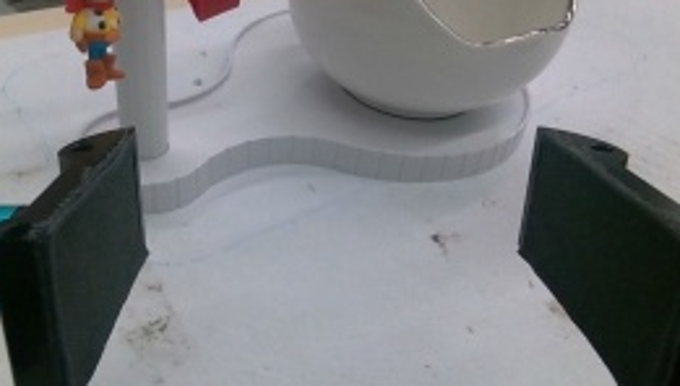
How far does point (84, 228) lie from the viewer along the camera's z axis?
0.254 feet

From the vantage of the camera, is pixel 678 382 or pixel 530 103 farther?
pixel 530 103

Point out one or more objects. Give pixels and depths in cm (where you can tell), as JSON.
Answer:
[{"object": "post", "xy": [147, 69], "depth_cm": 20.1}, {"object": "bowl", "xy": [436, 14]}]

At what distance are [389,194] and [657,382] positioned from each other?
178 mm

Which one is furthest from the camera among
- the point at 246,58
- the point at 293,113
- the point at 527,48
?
the point at 246,58

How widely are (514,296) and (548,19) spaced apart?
13.9 centimetres

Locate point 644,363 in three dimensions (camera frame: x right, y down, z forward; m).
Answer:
(0.041, 0.023, 0.082)

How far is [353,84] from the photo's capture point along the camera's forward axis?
26.0 cm

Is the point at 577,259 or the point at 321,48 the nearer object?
the point at 577,259

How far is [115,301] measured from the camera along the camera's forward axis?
8.9 centimetres

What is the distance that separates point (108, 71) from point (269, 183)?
0.302 ft

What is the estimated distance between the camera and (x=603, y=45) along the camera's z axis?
428 mm

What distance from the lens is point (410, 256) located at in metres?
0.228

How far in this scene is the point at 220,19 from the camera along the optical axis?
1.194ft

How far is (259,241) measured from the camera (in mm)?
219

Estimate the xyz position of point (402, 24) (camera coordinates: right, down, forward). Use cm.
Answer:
(2.4, -6.7, 22.4)

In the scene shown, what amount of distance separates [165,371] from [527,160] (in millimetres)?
205

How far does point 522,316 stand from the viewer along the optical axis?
21.6 cm
